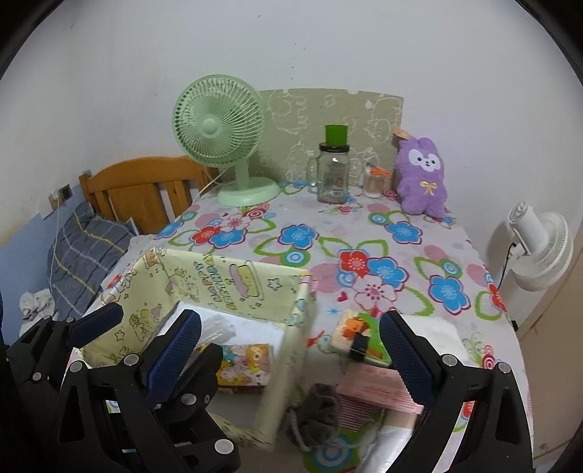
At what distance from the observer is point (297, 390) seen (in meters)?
0.196

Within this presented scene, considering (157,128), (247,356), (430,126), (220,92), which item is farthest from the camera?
(157,128)

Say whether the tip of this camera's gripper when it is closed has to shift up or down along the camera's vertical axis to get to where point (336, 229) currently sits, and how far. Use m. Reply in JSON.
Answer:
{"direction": "up", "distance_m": 0.076}

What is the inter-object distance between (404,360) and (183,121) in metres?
0.526

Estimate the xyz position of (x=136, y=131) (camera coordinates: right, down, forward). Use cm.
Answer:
(-59.9, -46.0, 63.2)

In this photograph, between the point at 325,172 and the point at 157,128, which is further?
the point at 157,128

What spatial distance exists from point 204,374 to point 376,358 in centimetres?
17.4

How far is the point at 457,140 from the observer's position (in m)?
0.452

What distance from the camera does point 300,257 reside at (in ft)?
1.202

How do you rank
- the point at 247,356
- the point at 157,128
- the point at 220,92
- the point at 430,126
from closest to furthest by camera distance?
the point at 247,356 < the point at 220,92 < the point at 430,126 < the point at 157,128

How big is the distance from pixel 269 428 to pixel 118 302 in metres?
0.195

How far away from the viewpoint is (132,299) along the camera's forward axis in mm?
202

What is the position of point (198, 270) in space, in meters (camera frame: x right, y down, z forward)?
(-0.099, 0.024, 0.229)

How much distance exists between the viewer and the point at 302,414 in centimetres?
13.4

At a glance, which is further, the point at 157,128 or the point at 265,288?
the point at 157,128

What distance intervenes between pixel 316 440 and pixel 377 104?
66.3 cm

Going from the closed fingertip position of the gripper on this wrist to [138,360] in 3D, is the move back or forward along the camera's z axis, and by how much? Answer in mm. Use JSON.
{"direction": "back", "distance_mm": 66}

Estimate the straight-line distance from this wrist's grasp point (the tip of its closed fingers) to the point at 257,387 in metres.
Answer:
0.103

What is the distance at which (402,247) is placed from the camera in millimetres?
375

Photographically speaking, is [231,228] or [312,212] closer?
[231,228]

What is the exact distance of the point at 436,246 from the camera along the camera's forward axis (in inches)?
14.73

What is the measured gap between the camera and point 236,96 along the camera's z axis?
1.148ft

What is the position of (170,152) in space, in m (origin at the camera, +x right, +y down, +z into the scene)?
(-0.426, -0.346, 0.669)

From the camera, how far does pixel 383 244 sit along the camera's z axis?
1.263ft

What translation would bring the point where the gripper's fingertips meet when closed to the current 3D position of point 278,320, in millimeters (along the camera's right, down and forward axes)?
(-13, 42, 108)

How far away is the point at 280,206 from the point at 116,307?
0.431m

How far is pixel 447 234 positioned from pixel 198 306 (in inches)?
19.73
